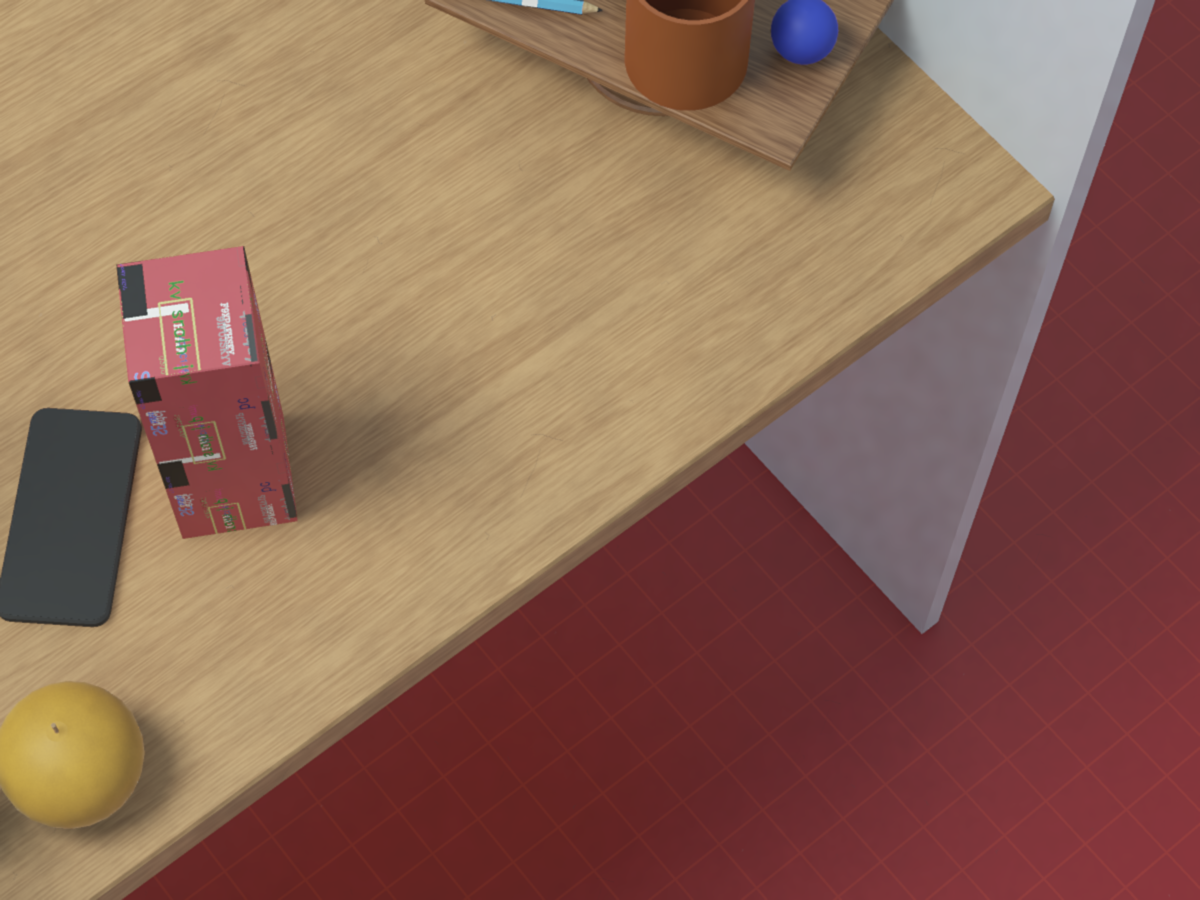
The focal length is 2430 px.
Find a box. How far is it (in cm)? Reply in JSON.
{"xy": [207, 390], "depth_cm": 132.0}
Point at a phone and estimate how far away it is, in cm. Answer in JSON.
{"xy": [69, 517], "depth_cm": 147.5}
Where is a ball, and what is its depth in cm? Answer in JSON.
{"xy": [804, 30], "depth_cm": 152.7}
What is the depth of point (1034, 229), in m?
1.615
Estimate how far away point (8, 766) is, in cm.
134.6
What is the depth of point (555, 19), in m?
1.576
